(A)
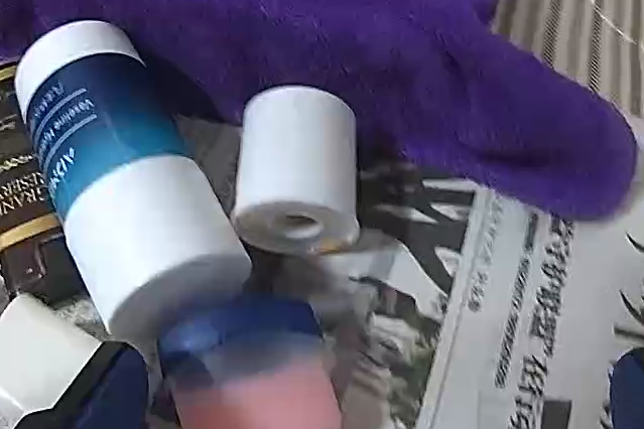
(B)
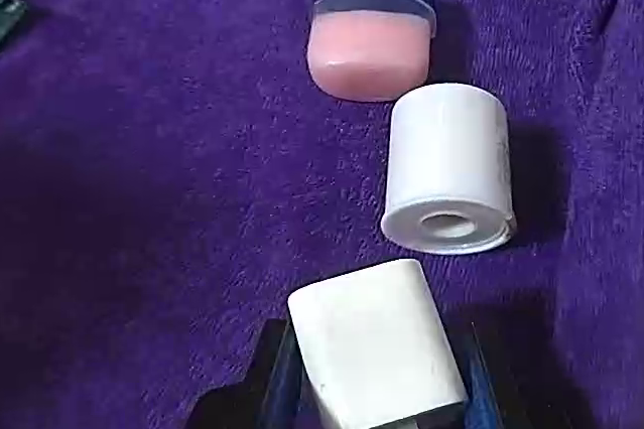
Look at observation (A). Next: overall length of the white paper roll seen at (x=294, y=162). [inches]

1.6 inches.

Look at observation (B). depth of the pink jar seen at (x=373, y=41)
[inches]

Around 6.4 inches.

